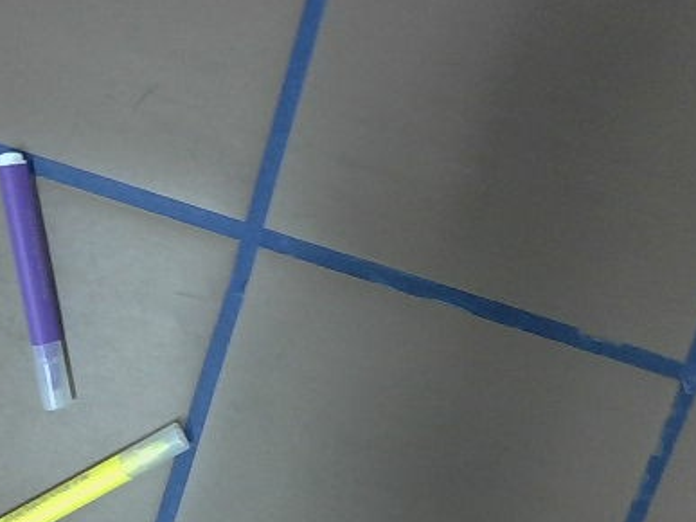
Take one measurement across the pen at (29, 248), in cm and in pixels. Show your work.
Actual size ≈ 13.5 cm
Edges: (11, 151), (60, 407)
Size in pixels = √((60 - 11)² + (407 - 151)²) = 261 px
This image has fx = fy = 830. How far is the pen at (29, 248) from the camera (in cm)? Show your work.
Distance from the camera = focal length · actual size / size in pixels = 830 · 13.5 / 261 = 42.9 cm
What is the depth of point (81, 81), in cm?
42.2
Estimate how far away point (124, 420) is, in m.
0.451
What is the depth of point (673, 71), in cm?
41.3
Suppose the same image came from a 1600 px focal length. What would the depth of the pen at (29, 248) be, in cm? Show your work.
Distance from the camera = focal length · actual size / size in pixels = 1600 · 13.5 / 261 = 82.8 cm
